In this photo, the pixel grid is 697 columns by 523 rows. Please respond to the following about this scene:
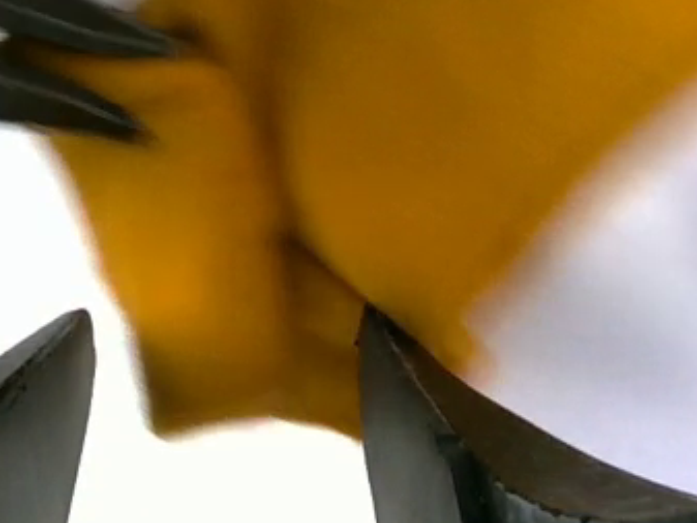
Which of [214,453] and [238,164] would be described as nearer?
[238,164]

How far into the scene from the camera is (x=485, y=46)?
0.128 meters

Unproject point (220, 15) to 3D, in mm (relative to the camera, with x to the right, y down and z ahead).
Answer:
(-22, -42, 136)

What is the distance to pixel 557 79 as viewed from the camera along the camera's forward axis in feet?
0.413

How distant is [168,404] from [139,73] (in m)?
0.062

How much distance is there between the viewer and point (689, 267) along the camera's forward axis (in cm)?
13.0

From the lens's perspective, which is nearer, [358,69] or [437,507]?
[437,507]

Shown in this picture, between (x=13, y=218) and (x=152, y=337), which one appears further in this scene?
(x=13, y=218)

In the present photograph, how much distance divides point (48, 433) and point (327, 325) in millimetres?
58

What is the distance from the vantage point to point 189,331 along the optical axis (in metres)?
0.145

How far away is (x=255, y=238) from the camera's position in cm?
14.2

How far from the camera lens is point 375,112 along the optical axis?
0.136 metres

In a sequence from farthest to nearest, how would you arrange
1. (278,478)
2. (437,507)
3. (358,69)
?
(278,478) → (358,69) → (437,507)

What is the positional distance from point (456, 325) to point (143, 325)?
5.6 cm

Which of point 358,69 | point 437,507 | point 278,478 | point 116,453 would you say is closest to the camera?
point 437,507

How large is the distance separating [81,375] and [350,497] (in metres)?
0.072

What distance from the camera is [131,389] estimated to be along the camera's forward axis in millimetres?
201

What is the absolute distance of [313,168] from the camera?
5.54 inches

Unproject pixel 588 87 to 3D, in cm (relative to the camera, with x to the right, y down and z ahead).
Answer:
(3.5, -2.6, 12.5)

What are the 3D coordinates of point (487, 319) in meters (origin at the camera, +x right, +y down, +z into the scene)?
(0.024, 0.010, 0.148)

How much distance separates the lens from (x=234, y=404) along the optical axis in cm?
15.1
